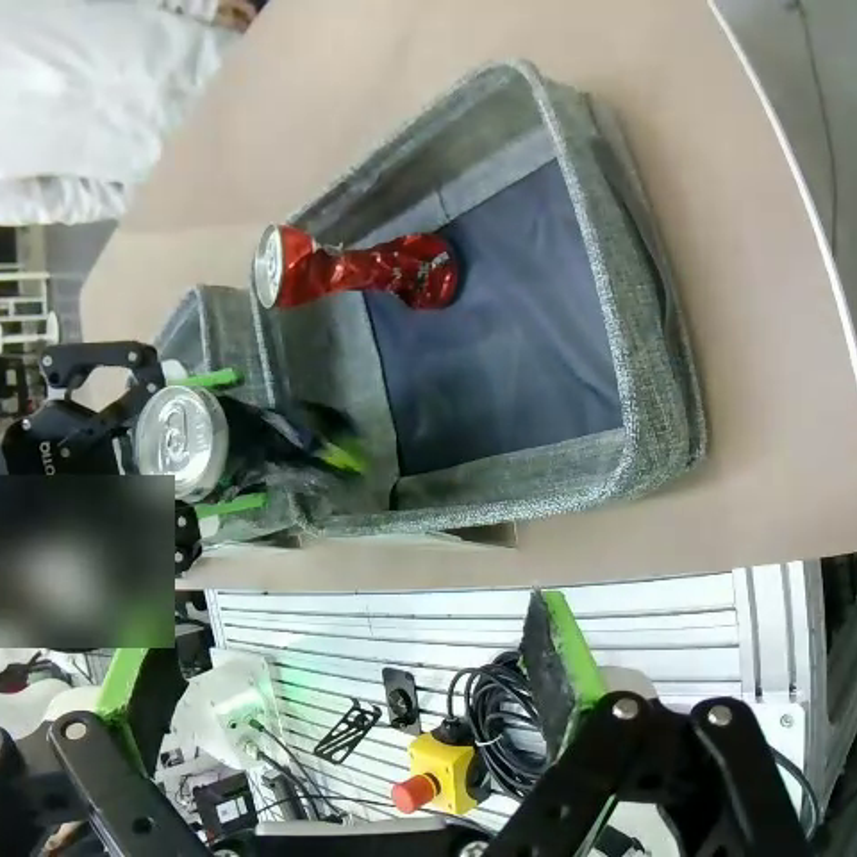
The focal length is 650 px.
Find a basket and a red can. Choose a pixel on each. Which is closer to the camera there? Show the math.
Basket: pixel (618, 234), depth ~ 27.0 cm
Red can: pixel (359, 268), depth ~ 38.7 cm
Comparison: 27.0 < 38.7
Closer to the camera: basket
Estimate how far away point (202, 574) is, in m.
0.858
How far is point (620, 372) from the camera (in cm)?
24.8
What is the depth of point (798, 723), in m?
0.355
